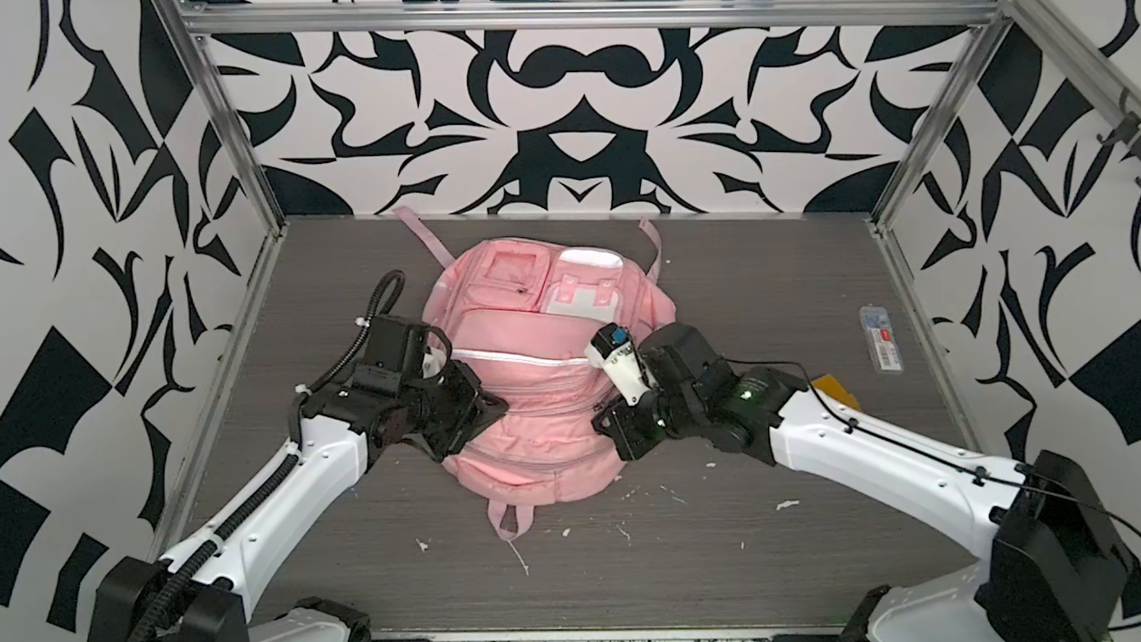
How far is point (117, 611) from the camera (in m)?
0.413
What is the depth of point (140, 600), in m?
0.413
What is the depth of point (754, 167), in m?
1.216
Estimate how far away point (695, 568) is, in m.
0.841
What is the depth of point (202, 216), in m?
1.057
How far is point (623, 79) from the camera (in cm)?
107.1
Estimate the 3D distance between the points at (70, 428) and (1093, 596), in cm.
99.7
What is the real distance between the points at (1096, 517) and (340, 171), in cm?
114.1
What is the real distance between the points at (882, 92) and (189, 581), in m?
1.167
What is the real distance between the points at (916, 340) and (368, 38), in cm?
101.9
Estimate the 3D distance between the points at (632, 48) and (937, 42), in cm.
48.4
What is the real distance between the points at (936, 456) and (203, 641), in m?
0.527
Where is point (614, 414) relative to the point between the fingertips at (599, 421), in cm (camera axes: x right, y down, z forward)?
0.8, -3.1, -10.8
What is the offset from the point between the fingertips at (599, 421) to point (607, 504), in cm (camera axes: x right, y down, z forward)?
1.5, 12.8, 6.5
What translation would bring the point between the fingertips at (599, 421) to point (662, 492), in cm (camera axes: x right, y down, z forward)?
9.4, 11.6, 7.6
